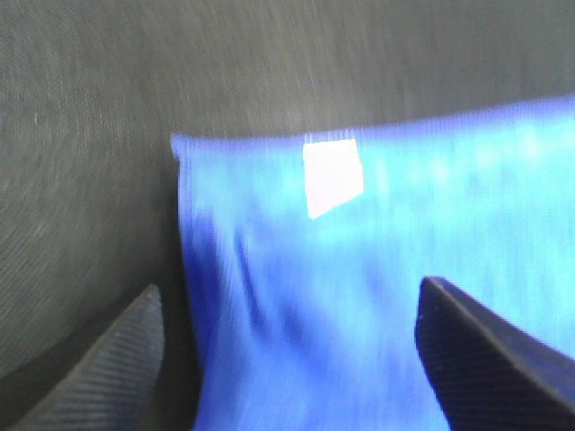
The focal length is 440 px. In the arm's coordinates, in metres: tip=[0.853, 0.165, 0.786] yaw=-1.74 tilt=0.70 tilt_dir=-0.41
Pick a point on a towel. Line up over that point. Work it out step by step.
Towel: at (359, 297)
Spot straight below the gripper: (254, 319)
Error right in the image: about 0.043 m
Error up in the image: about 0.009 m
Image right, in the arm's axes = (cos(yaw), sin(yaw)) = (cos(-1.74), sin(-1.74)) = (-0.168, -0.986)
Image up, in the arm's axes = (-sin(yaw), cos(yaw)) = (0.986, -0.168)
Move = error right * image right + error up * image up = 0.043 * (-0.168, -0.986) + 0.009 * (0.986, -0.168) = (0.002, -0.044) m
Goal = tip + move = (0.853, 0.165) + (0.002, -0.044) = (0.855, 0.121) m
Length of the move = sqrt(0.002^2 + (-0.044)^2) = 0.044 m
Already lined up (within 0.02 m)? 0.044 >= 0.02, so no
